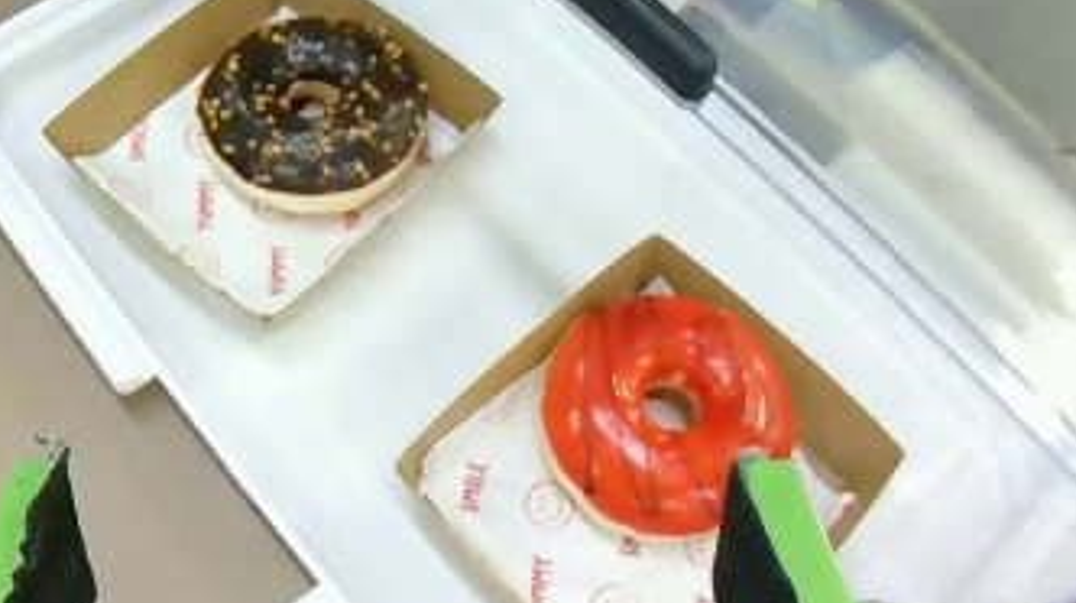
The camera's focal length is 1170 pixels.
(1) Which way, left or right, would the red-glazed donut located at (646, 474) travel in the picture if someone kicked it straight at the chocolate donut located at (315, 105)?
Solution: left
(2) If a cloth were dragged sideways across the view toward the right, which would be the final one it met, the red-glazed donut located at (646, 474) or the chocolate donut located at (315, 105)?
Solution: the red-glazed donut
